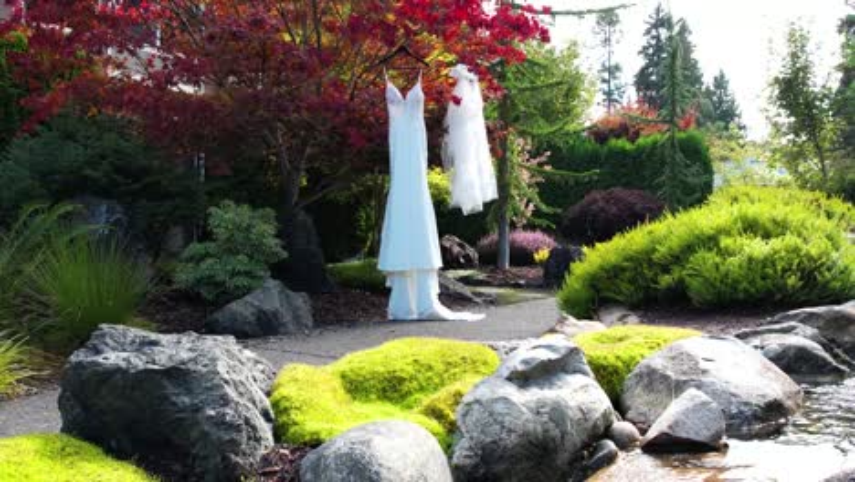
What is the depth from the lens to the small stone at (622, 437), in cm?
469.5
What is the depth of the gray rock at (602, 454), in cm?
439.1
